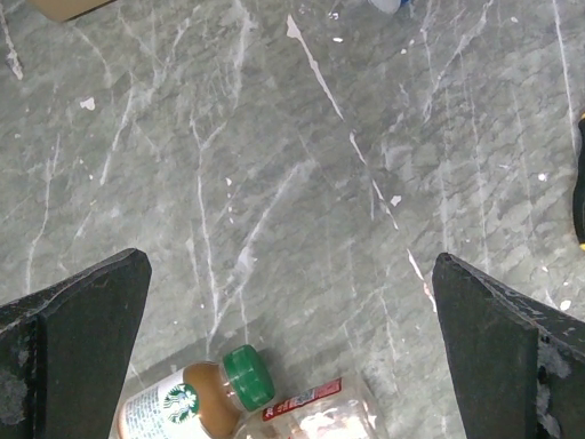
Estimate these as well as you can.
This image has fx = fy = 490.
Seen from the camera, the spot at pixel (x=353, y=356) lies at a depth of 36 cm.
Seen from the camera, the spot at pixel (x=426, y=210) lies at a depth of 37 cm.
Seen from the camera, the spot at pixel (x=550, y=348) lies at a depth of 8 cm.
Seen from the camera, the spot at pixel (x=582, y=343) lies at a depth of 8 cm.
